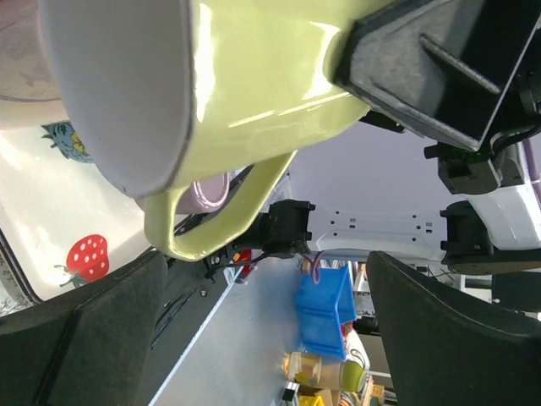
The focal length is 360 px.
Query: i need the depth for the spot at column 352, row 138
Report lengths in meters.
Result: 0.814 meters
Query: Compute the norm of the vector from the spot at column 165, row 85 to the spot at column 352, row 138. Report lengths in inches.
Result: 30.5 inches
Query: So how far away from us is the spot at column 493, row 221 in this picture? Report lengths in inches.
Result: 15.5 inches
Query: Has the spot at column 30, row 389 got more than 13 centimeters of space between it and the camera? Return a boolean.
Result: false
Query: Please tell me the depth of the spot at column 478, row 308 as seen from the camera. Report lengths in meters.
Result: 0.084 meters
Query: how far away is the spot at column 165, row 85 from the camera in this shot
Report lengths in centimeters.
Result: 7.7 centimeters
